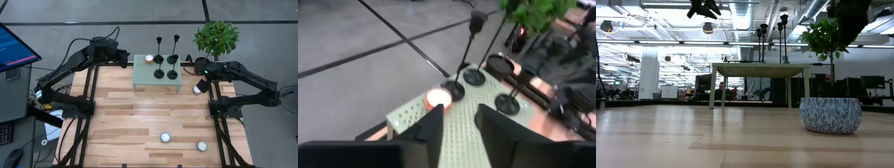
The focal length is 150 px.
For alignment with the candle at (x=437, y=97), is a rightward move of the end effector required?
no

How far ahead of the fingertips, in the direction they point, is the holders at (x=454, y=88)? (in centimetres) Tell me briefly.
Close to 26.8 cm.

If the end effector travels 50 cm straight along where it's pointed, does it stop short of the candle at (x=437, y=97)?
no

